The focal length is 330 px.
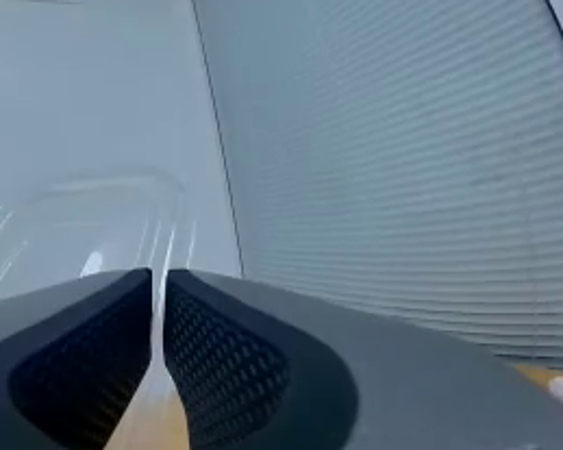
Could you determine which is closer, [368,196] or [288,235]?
[368,196]

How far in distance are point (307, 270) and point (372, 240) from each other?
0.23m

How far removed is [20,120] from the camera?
866mm

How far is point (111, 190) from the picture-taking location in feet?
3.58

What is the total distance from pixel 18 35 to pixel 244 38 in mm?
900

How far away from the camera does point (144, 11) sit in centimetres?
117.9

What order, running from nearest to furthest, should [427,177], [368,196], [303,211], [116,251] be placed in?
1. [427,177]
2. [368,196]
3. [303,211]
4. [116,251]

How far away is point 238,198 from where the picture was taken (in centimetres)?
115.7

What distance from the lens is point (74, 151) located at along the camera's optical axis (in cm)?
99.7

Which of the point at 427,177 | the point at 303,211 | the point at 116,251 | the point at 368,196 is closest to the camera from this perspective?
the point at 427,177

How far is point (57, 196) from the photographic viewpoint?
3.165 ft

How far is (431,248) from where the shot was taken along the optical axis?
745 mm

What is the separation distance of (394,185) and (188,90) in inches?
34.76

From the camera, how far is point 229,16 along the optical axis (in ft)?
3.23

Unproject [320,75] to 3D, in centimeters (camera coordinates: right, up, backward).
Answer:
(11.8, 37.7, -81.8)

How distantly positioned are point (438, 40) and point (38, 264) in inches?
50.13

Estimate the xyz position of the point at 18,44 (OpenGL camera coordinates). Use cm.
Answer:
(-97.1, 62.5, -82.9)

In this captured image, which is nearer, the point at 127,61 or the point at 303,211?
the point at 303,211

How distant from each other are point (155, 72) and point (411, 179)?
1078 mm

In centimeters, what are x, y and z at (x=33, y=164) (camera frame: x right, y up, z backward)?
(-83.1, 15.6, -90.6)

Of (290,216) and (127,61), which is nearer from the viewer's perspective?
(290,216)

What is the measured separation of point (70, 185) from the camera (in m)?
0.99

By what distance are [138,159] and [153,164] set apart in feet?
0.21
